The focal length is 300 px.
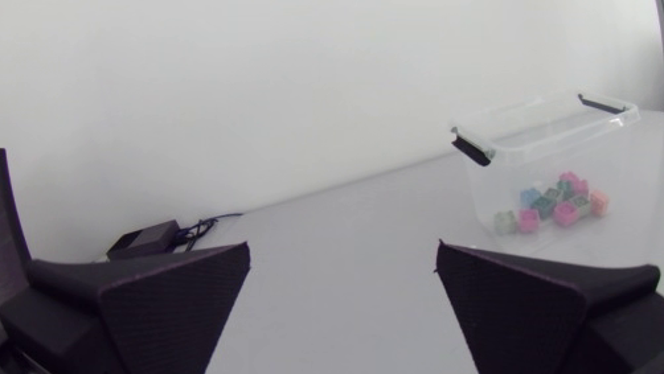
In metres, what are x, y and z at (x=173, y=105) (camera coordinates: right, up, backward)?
(-0.415, 0.209, -0.685)

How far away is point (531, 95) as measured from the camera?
69.1 centimetres

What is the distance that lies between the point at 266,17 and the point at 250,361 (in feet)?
2.253

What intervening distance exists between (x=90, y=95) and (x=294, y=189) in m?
0.699

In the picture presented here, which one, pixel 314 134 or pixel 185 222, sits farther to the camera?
pixel 185 222

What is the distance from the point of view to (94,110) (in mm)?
673

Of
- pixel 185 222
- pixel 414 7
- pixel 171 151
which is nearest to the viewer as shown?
pixel 414 7

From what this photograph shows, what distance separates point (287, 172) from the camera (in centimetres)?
76.7

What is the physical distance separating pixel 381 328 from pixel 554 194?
28.2cm

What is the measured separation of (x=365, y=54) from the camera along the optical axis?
65.5 cm

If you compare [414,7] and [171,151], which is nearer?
[414,7]

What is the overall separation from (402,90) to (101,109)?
860mm

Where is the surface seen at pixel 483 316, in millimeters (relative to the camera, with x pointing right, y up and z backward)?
(42, -37, -72)

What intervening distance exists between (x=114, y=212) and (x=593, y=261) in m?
1.194

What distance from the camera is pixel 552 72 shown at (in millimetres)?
662

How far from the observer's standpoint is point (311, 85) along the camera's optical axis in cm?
68.1

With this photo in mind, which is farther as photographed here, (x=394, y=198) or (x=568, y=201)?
(x=394, y=198)

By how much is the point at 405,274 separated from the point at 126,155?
81.0cm

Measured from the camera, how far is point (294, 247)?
22.76 inches

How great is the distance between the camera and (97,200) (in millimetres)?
787

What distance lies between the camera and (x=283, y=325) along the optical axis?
39.5 centimetres

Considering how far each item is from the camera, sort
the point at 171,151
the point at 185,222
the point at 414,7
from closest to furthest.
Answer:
the point at 414,7
the point at 171,151
the point at 185,222

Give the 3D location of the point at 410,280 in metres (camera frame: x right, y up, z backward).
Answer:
(0.112, -0.136, -0.405)
